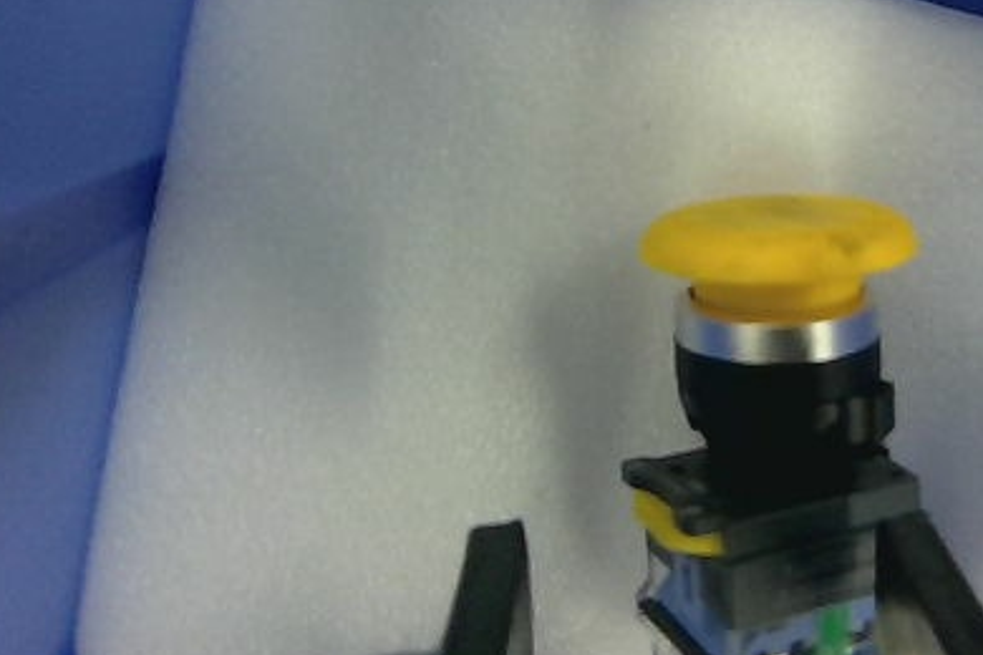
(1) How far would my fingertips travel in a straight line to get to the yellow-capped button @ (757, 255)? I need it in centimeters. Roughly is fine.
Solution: Approx. 5 cm
